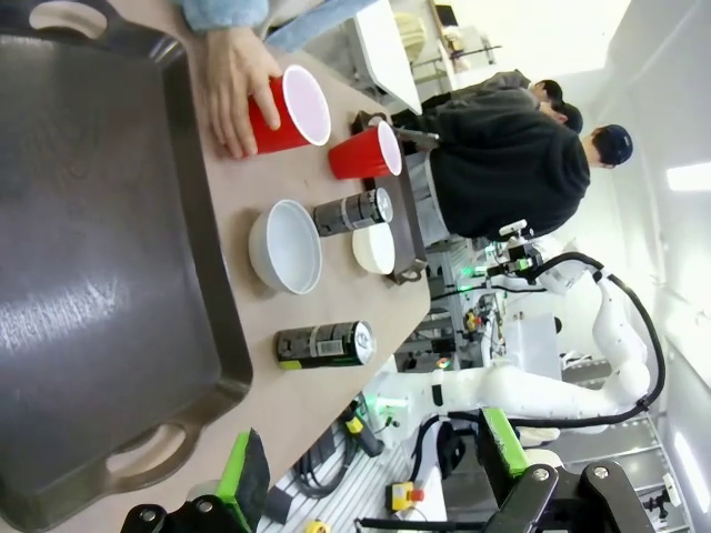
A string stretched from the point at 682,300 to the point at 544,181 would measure 3153 mm.
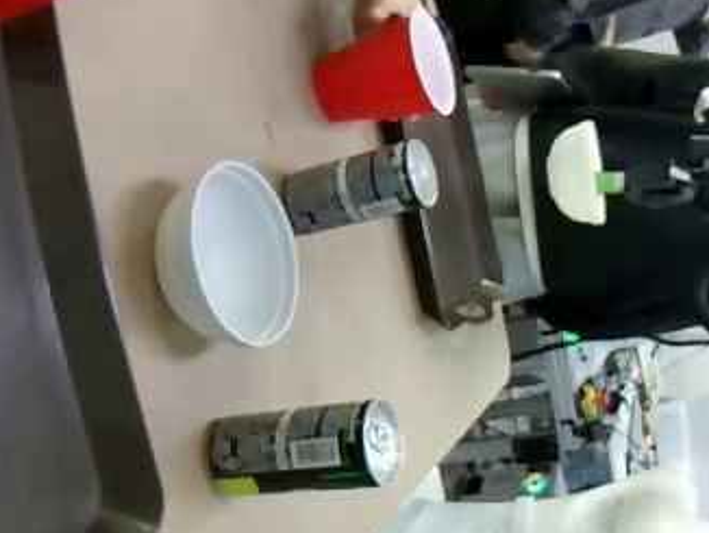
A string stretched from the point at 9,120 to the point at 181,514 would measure 245 mm.
